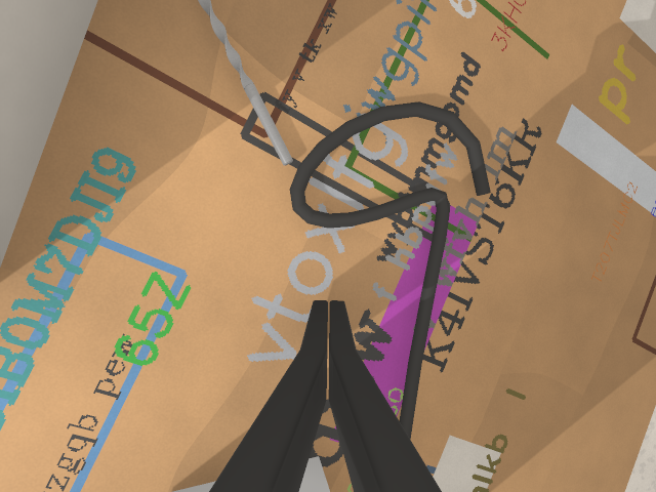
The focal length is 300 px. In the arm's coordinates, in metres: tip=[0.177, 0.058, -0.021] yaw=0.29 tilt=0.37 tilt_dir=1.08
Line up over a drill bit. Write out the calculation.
Drill bit: at (248, 86)
Where the gripper would land: (325, 320)
Error right in the picture ≈ -0.028 m
Error up in the picture ≈ 0.081 m
Picture right, in the arm's axes = (cos(yaw), sin(yaw)) = (cos(0.29), sin(0.29)) = (0.958, 0.286)
Picture up, in the arm's axes = (-sin(yaw), cos(yaw)) = (-0.286, 0.958)
Move = error right * picture right + error up * picture up = -0.028 * (0.958, 0.286) + 0.081 * (-0.286, 0.958) = (-0.050, 0.070) m
New position = tip + move = (0.177, 0.058) + (-0.050, 0.070) = (0.127, 0.128) m
Distance to move = sqrt((-0.050)^2 + 0.070^2) = 0.086 m
Already lined up (within 0.02 m)? 0.086 >= 0.02, so no
